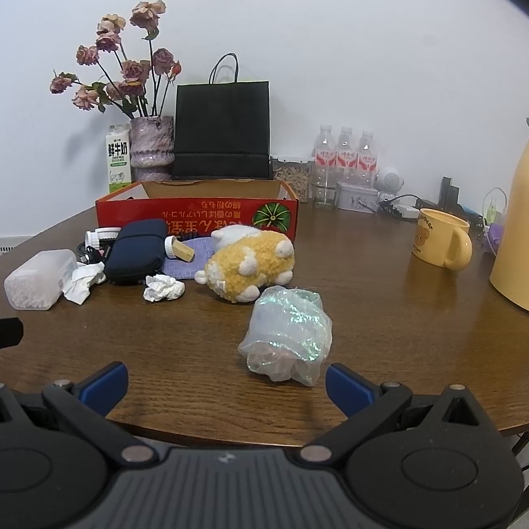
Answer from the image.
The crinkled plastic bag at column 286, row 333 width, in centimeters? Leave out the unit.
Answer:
5.7
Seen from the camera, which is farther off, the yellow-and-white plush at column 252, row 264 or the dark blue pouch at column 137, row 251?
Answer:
dark blue pouch
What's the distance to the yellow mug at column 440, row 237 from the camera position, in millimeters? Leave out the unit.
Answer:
391
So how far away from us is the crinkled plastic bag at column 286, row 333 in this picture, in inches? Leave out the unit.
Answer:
7.4
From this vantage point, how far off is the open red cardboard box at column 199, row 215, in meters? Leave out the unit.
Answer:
0.457
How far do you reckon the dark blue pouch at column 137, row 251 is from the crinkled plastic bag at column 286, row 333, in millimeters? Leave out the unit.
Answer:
231
